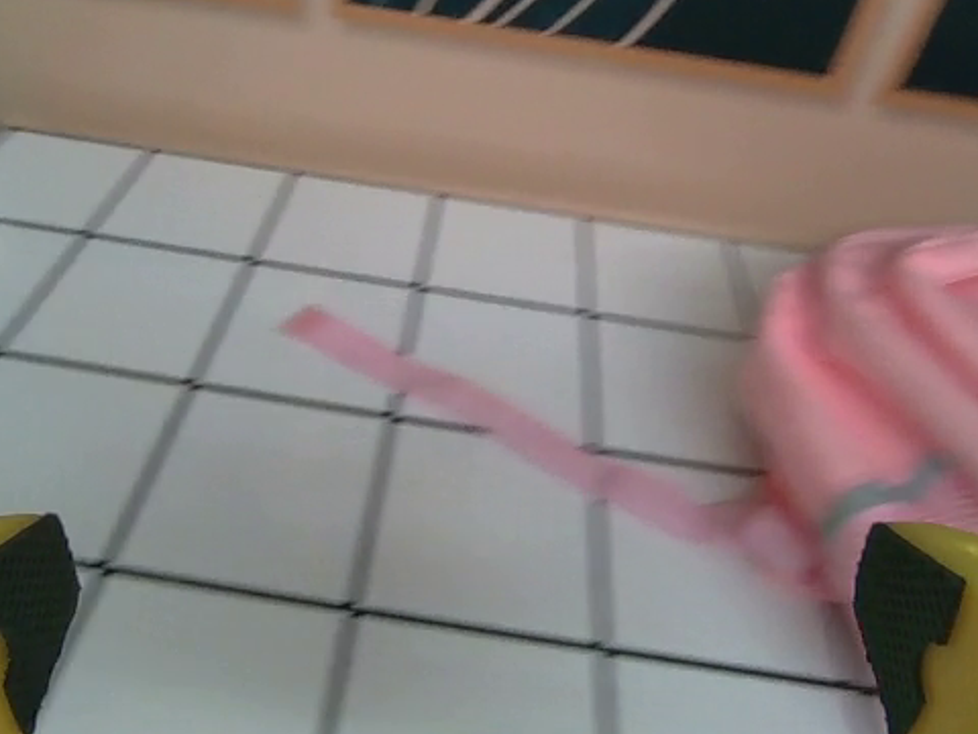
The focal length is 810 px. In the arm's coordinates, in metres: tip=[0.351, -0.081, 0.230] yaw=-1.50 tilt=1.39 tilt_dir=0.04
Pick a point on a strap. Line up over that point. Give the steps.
Strap: pixel (477, 414)
Going straight down, the gripper lands: below the picture
Error right in the picture ≈ 0.041 m
Error up in the picture ≈ 0.221 m
Picture right, in the arm's axes = (cos(yaw), sin(yaw)) = (cos(-1.50), sin(-1.50)) = (0.071, -0.997)
Picture up, in the arm's axes = (-sin(yaw), cos(yaw)) = (0.997, 0.071)
Move = error right × picture right + error up × picture up = 0.041 × (0.071, -0.997) + 0.221 × (0.997, 0.071) = (0.223, -0.025) m
Goal = tip + move = (0.351, -0.081) + (0.223, -0.025) = (0.574, -0.106) m
Distance to move = √(0.223² + (-0.025)²) = 0.224 m
Lined up to begin with (within 0.02 m)? 0.224 ≥ 0.02, so no
